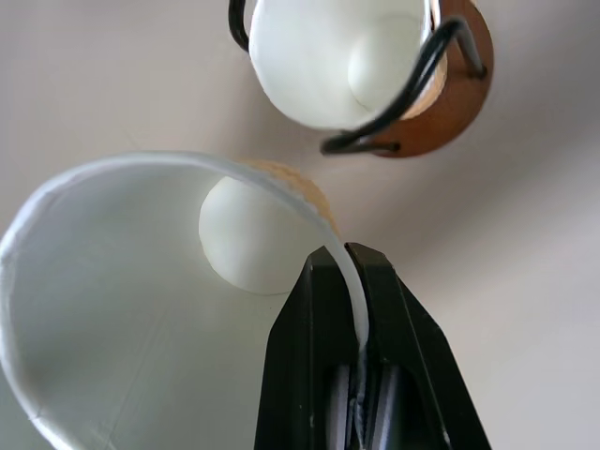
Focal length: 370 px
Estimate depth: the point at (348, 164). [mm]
265 mm.
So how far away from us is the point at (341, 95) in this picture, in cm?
23.6 cm.
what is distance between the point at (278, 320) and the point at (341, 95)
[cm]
19.8 cm.
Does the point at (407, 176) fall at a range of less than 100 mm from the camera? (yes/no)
No.
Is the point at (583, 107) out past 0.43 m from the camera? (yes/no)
No.
